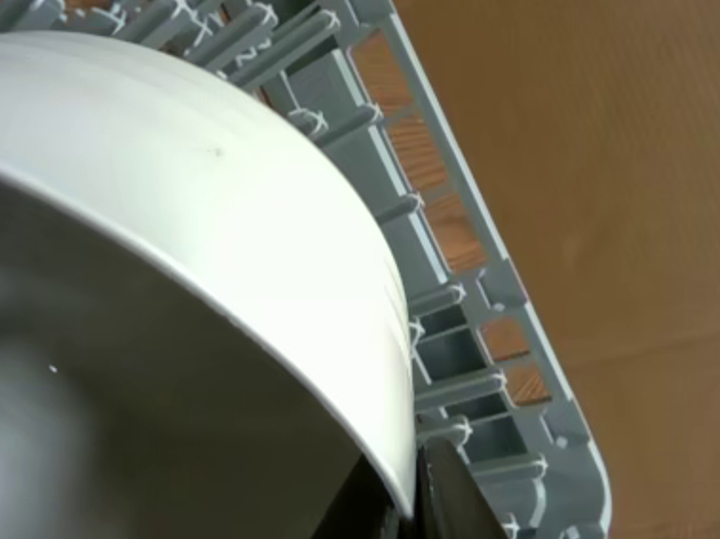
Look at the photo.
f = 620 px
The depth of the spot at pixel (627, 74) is 47.0 cm.
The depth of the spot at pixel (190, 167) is 8.0 cm.
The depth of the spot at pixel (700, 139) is 45.6 cm.
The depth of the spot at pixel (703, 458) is 52.4 cm.
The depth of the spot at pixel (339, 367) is 7.8 cm.
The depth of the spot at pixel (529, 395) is 38.1 cm.
